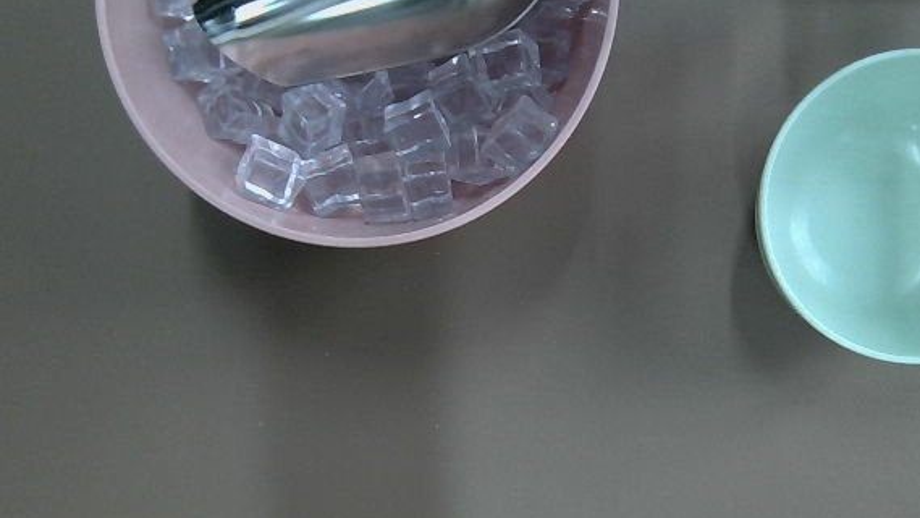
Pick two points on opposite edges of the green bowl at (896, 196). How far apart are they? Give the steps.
Actual span ≈ 13.3 cm
Opposite edges: (895, 50), (895, 361)
Span in pixels = 361 − 50 = 311 px
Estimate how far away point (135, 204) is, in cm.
37.9
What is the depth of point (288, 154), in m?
0.319
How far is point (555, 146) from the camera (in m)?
0.281
